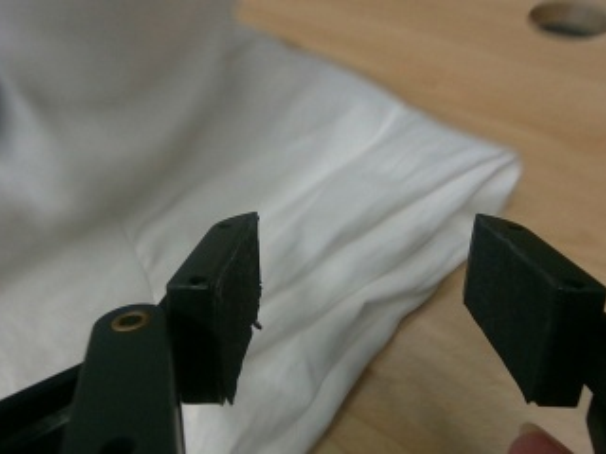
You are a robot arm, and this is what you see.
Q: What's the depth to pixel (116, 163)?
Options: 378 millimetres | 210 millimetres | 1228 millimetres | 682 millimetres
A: 210 millimetres
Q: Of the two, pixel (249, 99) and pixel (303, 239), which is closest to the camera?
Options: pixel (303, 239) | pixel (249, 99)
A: pixel (303, 239)
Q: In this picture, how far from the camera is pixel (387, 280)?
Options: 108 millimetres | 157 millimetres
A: 157 millimetres
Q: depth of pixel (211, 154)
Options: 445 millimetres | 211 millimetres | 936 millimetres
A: 211 millimetres
